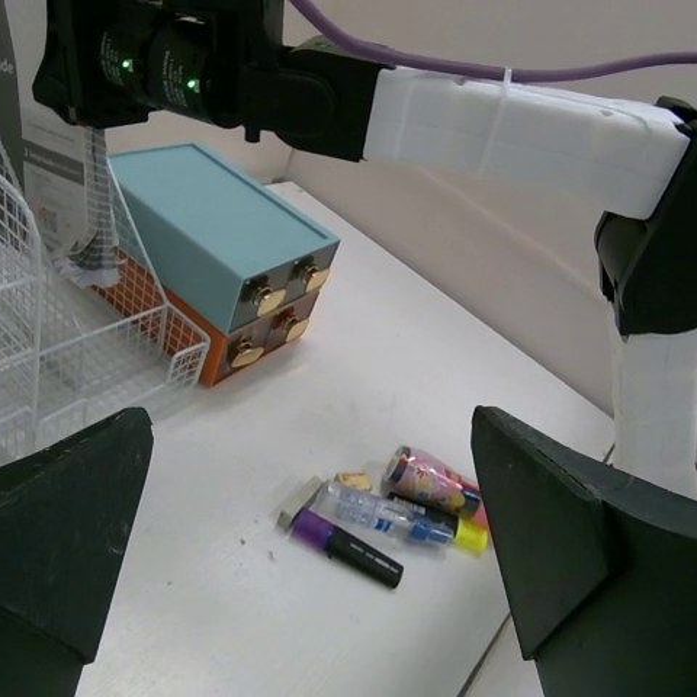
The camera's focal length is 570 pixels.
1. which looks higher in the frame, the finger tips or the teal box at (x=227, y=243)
The teal box at (x=227, y=243)
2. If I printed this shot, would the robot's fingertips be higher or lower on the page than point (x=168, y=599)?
Higher
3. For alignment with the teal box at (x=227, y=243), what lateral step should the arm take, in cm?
Left 9.1 centimetres
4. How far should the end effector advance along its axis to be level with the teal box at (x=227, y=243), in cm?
34.7 centimetres
